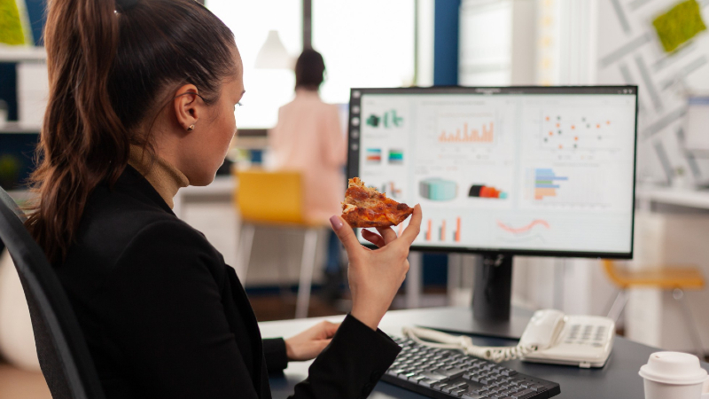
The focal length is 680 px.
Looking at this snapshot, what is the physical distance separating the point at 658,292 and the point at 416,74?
2.57 metres

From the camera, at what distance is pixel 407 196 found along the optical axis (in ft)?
4.25

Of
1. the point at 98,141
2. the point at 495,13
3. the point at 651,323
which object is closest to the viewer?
the point at 98,141

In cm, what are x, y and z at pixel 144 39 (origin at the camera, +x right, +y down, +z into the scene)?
(-22, -17, 72)

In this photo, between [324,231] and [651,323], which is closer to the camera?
[651,323]

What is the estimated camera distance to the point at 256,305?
4.33m

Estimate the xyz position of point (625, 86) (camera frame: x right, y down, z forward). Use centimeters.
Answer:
(48, -20, 121)

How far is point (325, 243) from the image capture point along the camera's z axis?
463cm

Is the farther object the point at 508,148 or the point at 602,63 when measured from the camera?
the point at 602,63

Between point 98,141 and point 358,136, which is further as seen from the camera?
point 358,136

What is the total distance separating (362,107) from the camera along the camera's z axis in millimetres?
1300

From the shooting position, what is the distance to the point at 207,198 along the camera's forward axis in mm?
4090

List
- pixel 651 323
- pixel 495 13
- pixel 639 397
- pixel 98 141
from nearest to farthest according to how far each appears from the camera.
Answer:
pixel 98 141
pixel 639 397
pixel 651 323
pixel 495 13

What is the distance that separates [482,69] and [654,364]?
3919 millimetres

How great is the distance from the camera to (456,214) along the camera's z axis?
127cm

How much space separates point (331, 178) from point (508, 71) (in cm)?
123

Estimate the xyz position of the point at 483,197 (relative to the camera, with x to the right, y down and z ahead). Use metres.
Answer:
(0.24, 0.00, 1.26)

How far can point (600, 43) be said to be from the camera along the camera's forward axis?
3637 mm

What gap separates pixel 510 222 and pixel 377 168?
27cm

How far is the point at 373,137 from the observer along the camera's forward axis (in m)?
1.30

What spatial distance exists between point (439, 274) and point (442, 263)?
0.08m

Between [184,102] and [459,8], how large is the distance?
454 centimetres

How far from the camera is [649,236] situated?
3.31 meters
